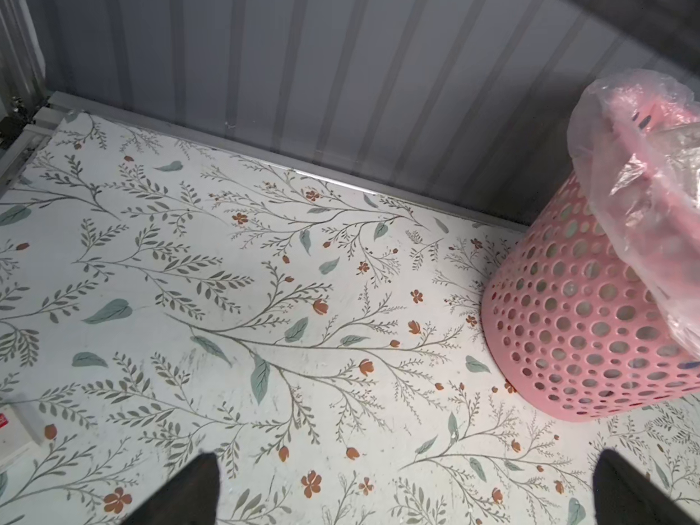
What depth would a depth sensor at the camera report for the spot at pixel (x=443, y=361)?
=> 0.403 m.
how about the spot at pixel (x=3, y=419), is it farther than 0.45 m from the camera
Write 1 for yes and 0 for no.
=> 0
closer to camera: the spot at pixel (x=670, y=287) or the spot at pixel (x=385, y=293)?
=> The spot at pixel (x=670, y=287).
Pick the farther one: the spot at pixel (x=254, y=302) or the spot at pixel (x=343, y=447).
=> The spot at pixel (x=254, y=302).
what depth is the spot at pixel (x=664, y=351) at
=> 0.256 m.
